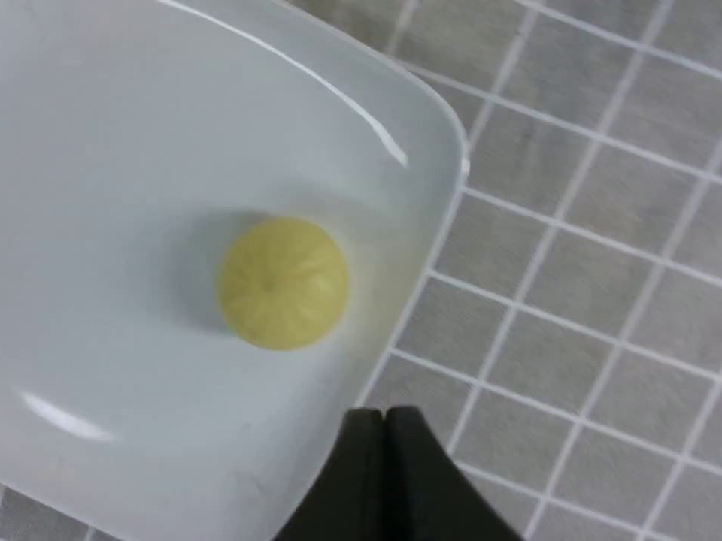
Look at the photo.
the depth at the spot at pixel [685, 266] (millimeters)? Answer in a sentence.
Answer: The camera depth at the spot at pixel [685, 266] is 297 millimeters.
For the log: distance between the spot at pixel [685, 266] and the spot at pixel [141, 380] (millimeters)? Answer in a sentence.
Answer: The estimated distance from the spot at pixel [141, 380] to the spot at pixel [685, 266] is 249 millimeters.
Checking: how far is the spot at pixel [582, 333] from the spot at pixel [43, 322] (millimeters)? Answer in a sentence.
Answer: In the real scene, the spot at pixel [582, 333] and the spot at pixel [43, 322] are separated by 246 millimeters, point to point.
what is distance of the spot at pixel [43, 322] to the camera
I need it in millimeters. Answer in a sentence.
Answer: The spot at pixel [43, 322] sits 316 millimeters from the camera.
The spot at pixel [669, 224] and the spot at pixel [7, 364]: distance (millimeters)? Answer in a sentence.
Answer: Between the spot at pixel [669, 224] and the spot at pixel [7, 364], the distance is 306 millimeters.
